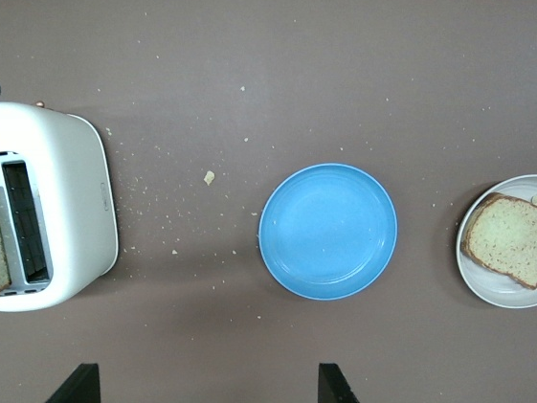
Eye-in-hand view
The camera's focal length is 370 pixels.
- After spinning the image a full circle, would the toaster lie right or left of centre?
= left
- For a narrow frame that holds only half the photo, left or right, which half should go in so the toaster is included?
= left
